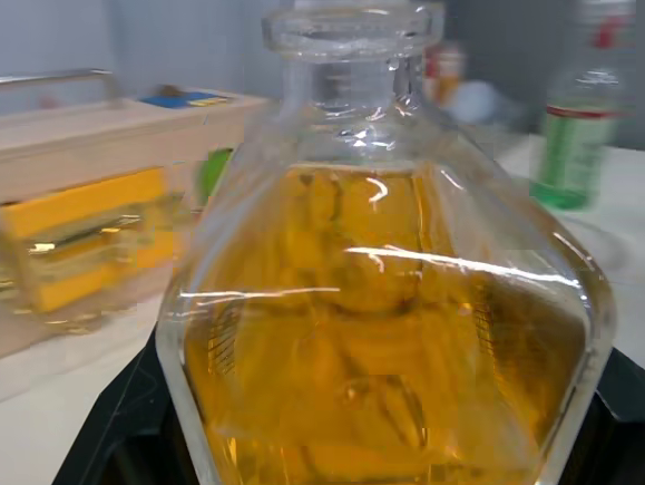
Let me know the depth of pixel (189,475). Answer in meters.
0.063 m
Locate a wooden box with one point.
(81,206)
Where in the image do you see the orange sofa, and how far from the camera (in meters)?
orange sofa not found
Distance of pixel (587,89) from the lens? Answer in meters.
0.412 m
